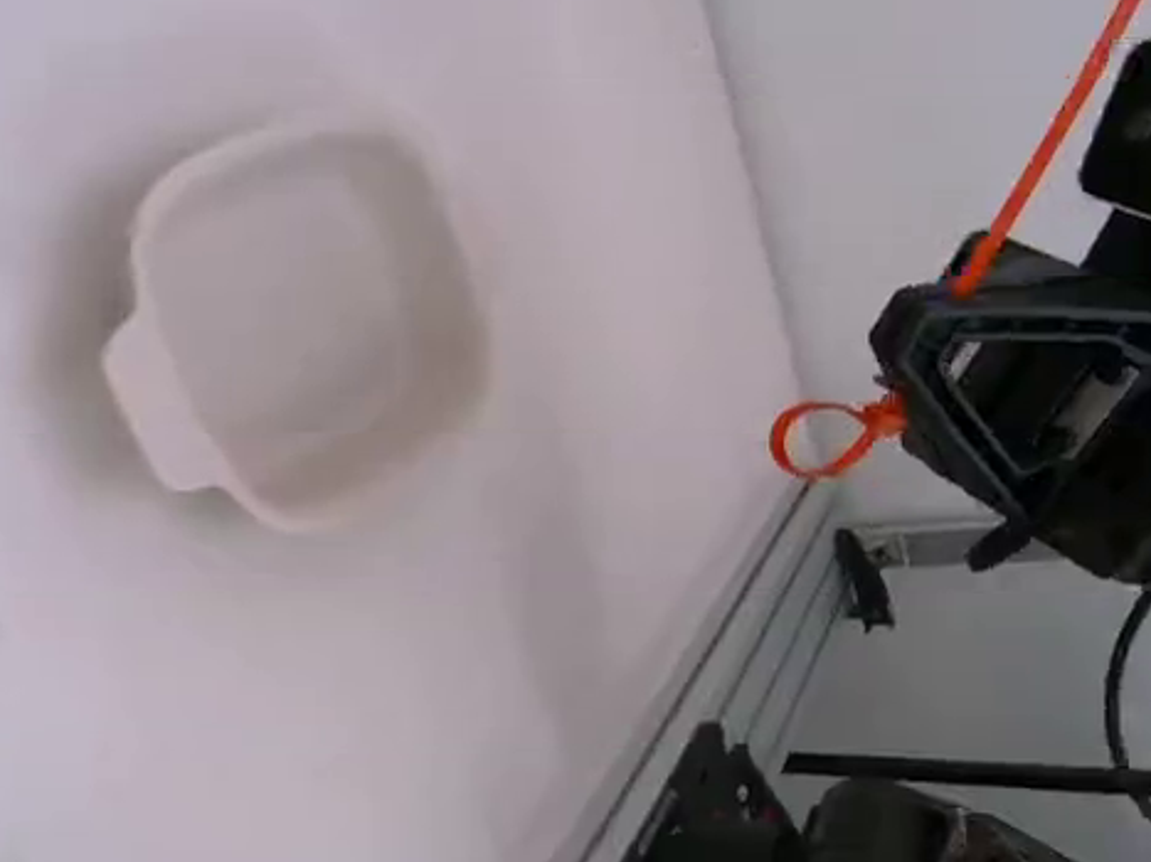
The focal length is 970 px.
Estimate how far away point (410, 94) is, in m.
0.500
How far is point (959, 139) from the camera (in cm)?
80.2
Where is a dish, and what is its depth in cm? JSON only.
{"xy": [296, 328], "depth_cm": 42.0}
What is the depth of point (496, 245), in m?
0.550
